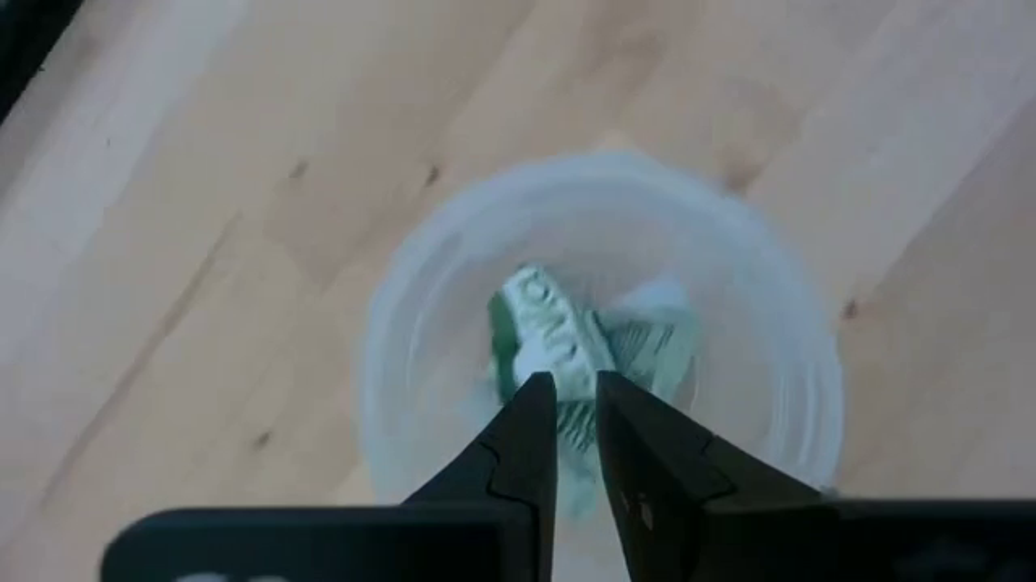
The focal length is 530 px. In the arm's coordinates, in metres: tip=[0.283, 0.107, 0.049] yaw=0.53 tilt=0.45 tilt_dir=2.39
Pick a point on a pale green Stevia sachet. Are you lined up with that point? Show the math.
Pale green Stevia sachet: pixel (547, 330)
Where the gripper would land: (578, 374)
Gap right in the picture ~ -0.008 m
Gap up in the picture ~ 0.012 m
Picture right, in the arm's axes = (cos(yaw), sin(yaw)) = (cos(0.53), sin(0.53)) = (0.863, 0.506)
Picture up, in the arm's axes = (-sin(yaw), cos(yaw)) = (-0.506, 0.863)
Move = gap right * picture right + gap up * picture up = -0.008 * (0.863, 0.506) + 0.012 * (-0.506, 0.863) = (-0.013, 0.006) m
Goal = tip + move = (0.283, 0.107) + (-0.013, 0.006) = (0.270, 0.113) m
Length of the move = sqrt((-0.013)**2 + 0.006**2) = 0.014 m
Lined up (within 0.02 m)? 0.014 < 0.02, so yes
